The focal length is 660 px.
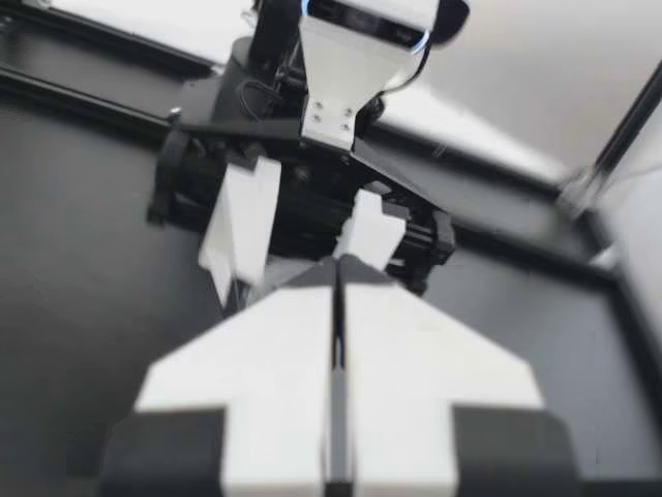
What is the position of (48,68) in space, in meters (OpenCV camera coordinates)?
(-0.231, -0.157, 0.542)

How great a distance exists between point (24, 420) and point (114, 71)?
1.149 ft

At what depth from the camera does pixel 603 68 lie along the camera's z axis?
67.2 cm

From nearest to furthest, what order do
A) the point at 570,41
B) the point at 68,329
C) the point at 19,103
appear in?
the point at 68,329 → the point at 19,103 → the point at 570,41

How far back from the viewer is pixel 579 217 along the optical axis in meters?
0.685

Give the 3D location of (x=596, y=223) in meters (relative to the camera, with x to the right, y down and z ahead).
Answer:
(0.273, -0.036, 0.670)

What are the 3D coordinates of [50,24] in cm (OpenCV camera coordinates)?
(-25.0, -21.0, 59.0)

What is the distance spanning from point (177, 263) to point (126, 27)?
300 mm

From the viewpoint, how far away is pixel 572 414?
1.530 ft

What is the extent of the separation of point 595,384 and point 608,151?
28.7 cm

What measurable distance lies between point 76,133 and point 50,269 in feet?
0.503

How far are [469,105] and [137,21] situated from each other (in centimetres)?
36.3

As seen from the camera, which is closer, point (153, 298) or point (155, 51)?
point (153, 298)

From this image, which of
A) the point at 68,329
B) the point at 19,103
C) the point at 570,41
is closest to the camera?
the point at 68,329

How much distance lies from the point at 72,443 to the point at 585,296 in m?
0.447

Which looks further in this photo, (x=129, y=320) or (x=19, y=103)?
(x=19, y=103)

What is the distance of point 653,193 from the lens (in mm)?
628

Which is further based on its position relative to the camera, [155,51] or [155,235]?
[155,51]

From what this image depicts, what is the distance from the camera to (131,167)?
1.652ft

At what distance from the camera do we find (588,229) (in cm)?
66.9

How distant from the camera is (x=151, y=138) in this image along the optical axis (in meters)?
0.535

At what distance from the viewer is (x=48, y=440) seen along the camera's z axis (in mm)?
320

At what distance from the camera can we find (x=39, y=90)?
0.509 meters
